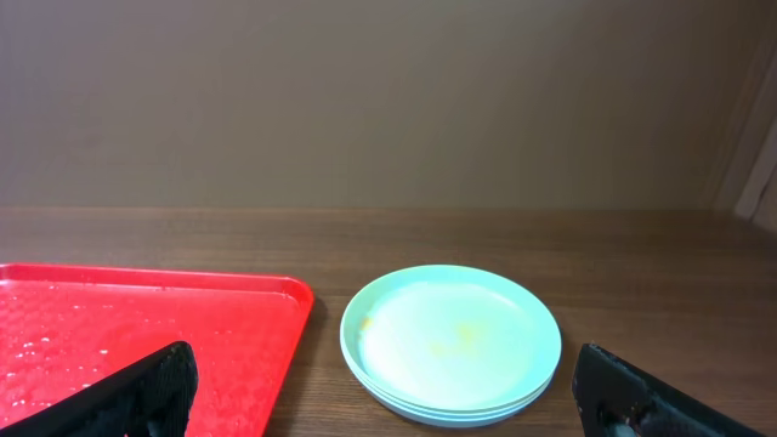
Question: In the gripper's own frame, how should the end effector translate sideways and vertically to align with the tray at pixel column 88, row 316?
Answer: 295 millimeters left and 178 millimeters down.

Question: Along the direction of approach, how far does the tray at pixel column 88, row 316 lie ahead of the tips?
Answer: 236 millimeters.

